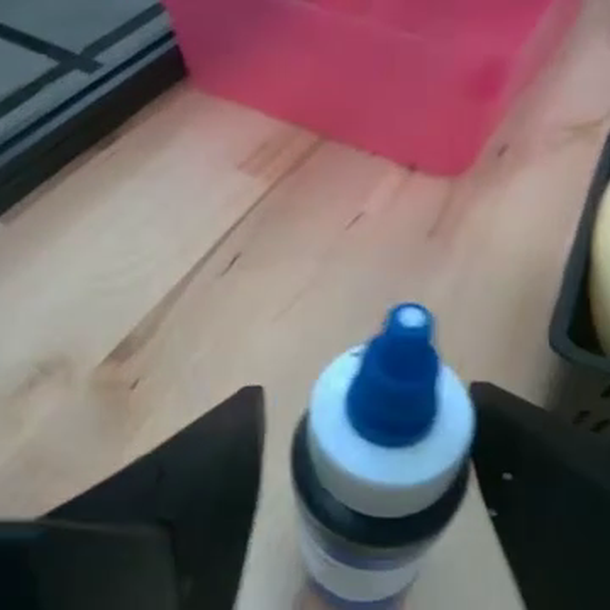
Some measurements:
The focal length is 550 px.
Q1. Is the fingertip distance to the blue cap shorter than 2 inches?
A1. yes

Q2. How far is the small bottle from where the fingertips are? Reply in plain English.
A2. 1.2 inches, roughly.

